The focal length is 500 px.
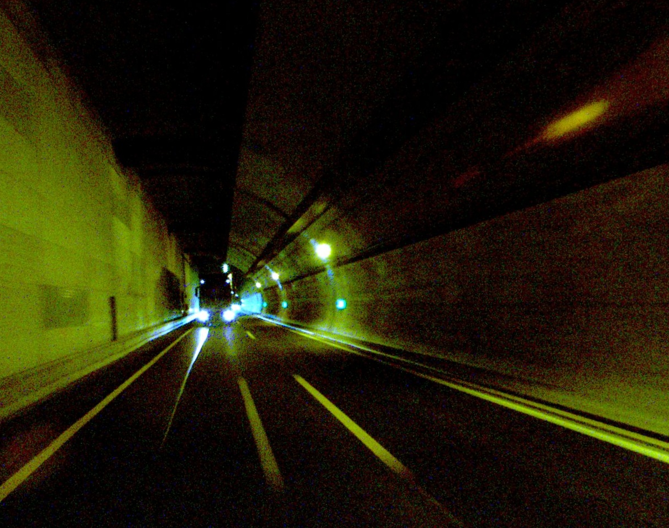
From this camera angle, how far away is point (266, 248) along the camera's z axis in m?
37.0

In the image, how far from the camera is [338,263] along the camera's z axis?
2285 cm

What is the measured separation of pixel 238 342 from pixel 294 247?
9.37 m

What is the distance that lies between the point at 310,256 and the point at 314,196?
933cm

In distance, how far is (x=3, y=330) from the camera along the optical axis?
7668mm

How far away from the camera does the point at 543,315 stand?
9.69 metres

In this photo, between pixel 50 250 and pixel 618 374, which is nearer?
pixel 618 374

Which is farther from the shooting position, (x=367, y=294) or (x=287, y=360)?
(x=367, y=294)

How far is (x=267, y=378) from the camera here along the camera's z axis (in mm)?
10954

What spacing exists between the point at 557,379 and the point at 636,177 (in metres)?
3.23

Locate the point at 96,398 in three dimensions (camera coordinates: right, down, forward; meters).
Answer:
(-4.32, 2.43, 8.26)

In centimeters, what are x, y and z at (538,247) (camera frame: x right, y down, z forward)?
(328, -24, 977)

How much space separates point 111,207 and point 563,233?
14.5 m

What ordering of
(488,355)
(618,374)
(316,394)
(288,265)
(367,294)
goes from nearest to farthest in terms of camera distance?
(618,374), (316,394), (488,355), (367,294), (288,265)

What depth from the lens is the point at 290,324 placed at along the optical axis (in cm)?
3521

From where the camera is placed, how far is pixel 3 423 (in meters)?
5.83

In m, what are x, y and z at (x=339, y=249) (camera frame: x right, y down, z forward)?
(-0.03, -0.56, 21.49)

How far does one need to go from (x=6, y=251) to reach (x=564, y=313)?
9.58 meters

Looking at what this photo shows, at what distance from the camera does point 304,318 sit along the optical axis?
1284 inches

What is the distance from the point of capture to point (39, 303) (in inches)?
378

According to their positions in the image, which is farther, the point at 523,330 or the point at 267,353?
the point at 267,353

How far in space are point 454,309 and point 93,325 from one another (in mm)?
9915

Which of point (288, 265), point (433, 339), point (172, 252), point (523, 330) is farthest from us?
point (172, 252)
